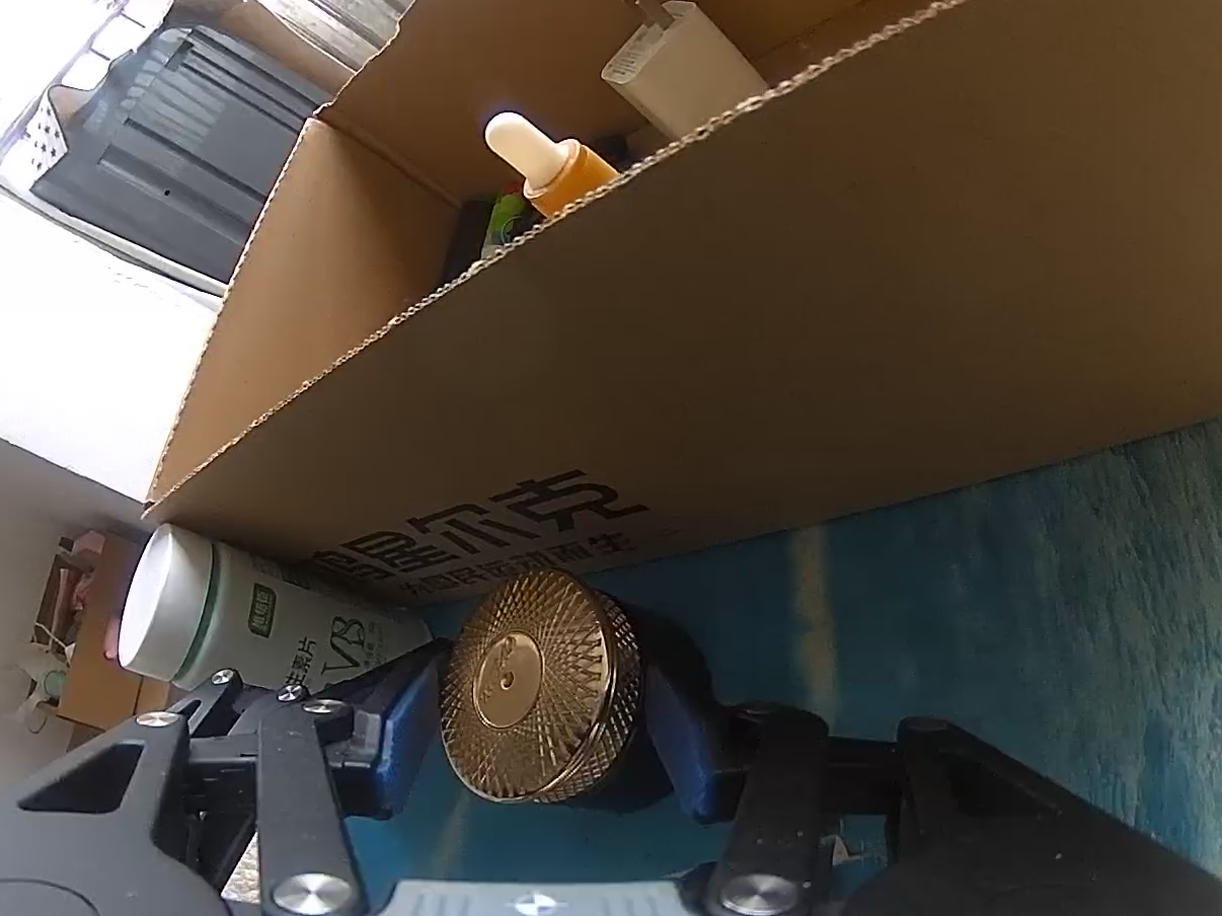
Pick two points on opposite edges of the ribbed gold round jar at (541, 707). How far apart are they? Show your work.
Actual size ≈ 4.5 cm
Edges: (541, 568), (541, 802)
Size in pixels = 802 - 568 = 234 px
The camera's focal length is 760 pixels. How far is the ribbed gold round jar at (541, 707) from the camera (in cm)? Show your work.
Depth = focal length × actual size / size in pixels = 760 × 4.5 / 234 = 14.6 cm
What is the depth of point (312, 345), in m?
0.292
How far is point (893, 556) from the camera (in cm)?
15.8
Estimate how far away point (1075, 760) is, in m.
0.111
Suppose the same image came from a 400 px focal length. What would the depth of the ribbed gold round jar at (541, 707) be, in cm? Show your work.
Depth = focal length × actual size / size in pixels = 400 × 4.5 / 234 = 7.7 cm
